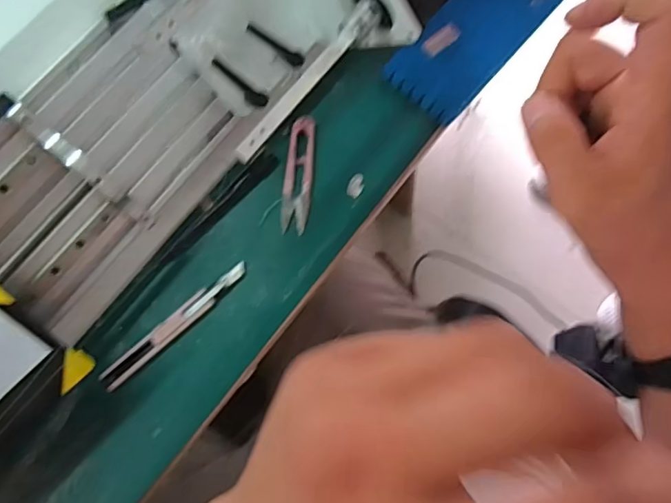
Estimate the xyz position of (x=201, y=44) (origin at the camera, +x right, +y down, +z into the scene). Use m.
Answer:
(-0.100, -0.156, 0.402)

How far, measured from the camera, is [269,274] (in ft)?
1.48

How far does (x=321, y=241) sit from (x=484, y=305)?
0.21m

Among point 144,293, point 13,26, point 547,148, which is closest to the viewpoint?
point 547,148

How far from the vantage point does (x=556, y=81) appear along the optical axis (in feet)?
0.95

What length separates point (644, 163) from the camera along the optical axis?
260mm

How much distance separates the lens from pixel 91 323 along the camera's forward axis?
432 mm

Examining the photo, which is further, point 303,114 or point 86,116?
point 303,114

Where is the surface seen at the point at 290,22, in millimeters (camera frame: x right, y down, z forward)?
(-36, -184, 430)

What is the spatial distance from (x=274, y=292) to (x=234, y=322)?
0.134 ft

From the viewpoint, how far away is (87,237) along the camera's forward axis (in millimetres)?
393

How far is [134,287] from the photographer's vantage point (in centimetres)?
44.3

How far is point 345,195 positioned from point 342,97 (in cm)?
9.5

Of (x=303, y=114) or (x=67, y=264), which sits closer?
(x=67, y=264)

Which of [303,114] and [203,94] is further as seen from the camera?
[303,114]

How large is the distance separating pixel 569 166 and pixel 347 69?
0.900 feet

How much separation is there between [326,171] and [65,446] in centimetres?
30.7

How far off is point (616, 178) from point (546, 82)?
0.223 feet

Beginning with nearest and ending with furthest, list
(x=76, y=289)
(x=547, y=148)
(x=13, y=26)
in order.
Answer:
(x=547, y=148)
(x=13, y=26)
(x=76, y=289)

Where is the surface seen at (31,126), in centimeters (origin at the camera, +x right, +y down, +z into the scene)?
(-19.6, -8.1, 34.5)

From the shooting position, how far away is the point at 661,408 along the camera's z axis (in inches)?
13.77

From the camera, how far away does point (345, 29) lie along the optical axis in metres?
0.36

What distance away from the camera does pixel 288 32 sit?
1.413 ft
